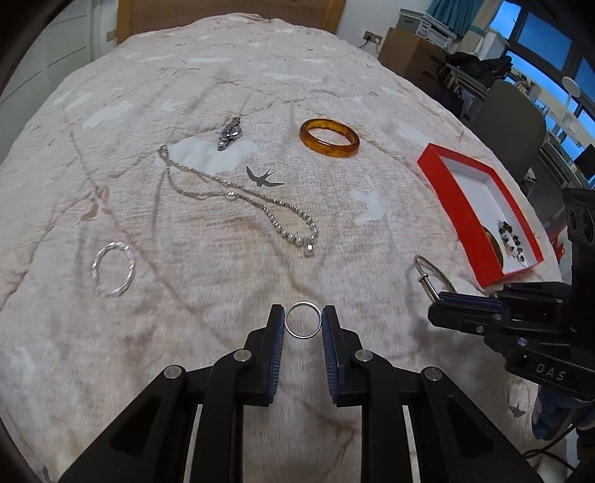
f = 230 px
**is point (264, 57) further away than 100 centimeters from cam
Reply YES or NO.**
NO

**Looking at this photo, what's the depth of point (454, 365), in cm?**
14.4 centimeters

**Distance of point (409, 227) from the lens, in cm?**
21.0 centimeters

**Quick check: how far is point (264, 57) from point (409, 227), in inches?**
25.6 inches

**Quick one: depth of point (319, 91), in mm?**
359 millimeters

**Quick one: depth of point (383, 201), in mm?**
218 millimeters

